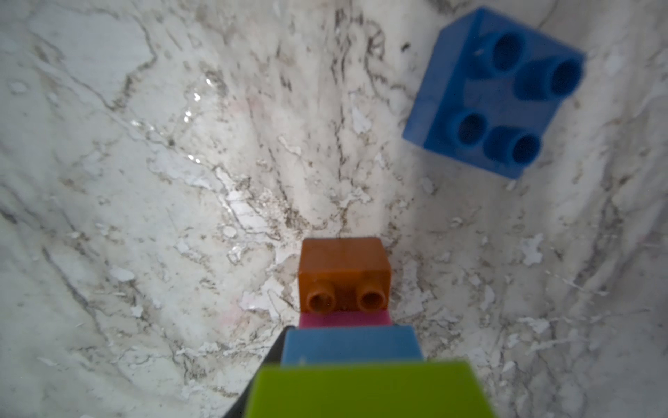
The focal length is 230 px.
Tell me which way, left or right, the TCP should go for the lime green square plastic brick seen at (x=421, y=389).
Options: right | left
right
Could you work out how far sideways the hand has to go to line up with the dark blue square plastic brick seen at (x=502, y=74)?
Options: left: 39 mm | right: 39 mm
right: 39 mm
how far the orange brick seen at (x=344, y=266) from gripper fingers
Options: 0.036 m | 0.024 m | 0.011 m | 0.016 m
0.036 m
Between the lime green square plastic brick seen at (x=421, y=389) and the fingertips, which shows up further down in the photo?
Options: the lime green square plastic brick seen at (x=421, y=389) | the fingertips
the lime green square plastic brick seen at (x=421, y=389)
